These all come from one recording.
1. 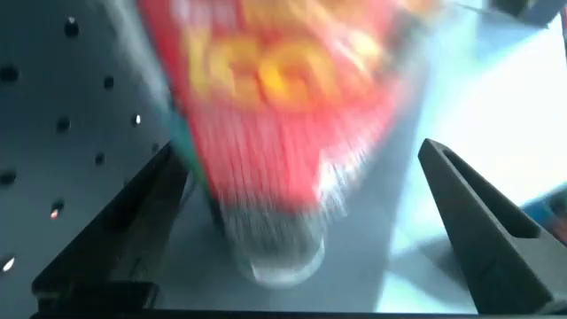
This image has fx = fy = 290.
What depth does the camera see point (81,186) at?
12.6 centimetres

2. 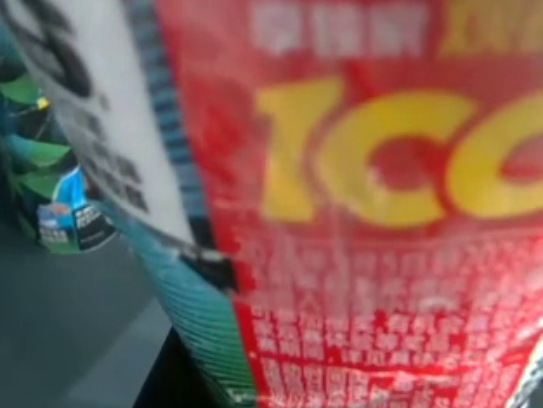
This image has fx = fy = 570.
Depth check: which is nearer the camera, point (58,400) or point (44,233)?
point (58,400)

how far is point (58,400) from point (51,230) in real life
10.9 centimetres

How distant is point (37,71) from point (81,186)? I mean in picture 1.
5.3 centimetres

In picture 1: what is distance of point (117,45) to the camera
11.7 centimetres

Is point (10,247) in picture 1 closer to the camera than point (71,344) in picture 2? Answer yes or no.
yes

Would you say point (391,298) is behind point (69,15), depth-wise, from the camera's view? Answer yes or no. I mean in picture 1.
yes

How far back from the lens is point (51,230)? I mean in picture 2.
36.8 centimetres

